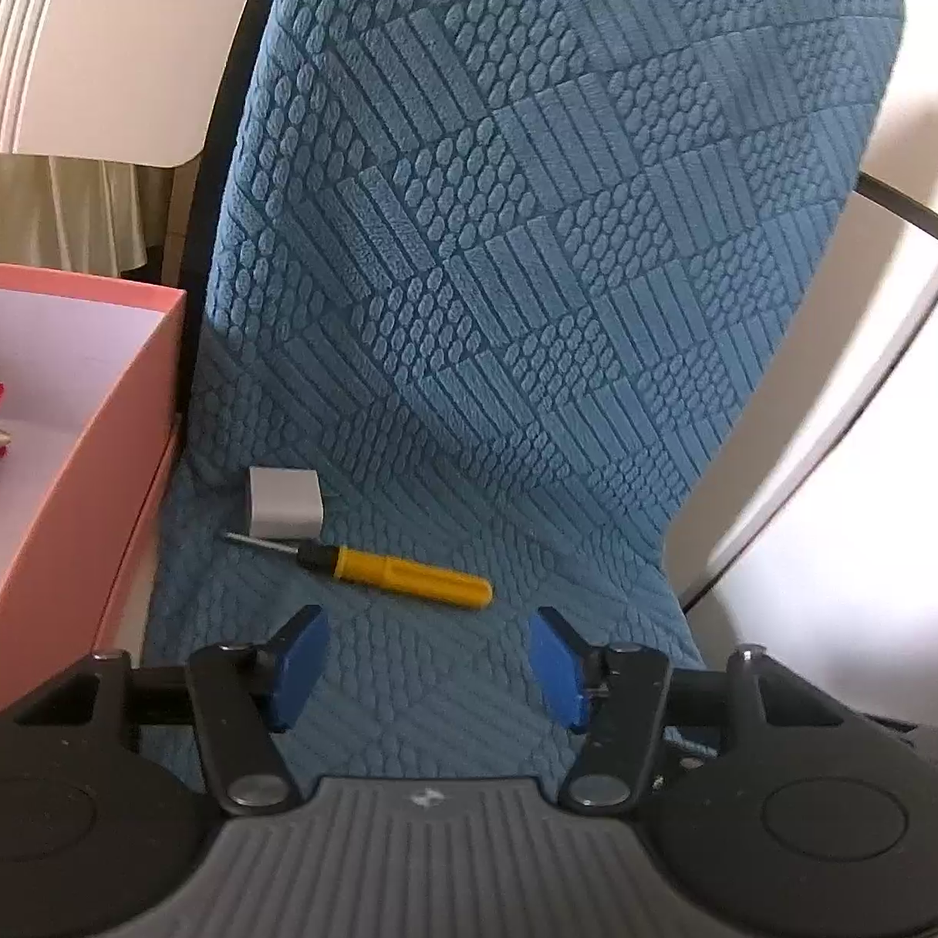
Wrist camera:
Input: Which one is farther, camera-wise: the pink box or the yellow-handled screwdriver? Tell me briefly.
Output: The farther one is the yellow-handled screwdriver.
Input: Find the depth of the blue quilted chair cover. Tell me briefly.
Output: It's roughly 282 mm from the lens.
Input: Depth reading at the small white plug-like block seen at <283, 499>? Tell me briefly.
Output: 324 mm, roughly.
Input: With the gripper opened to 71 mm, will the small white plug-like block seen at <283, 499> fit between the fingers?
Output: yes
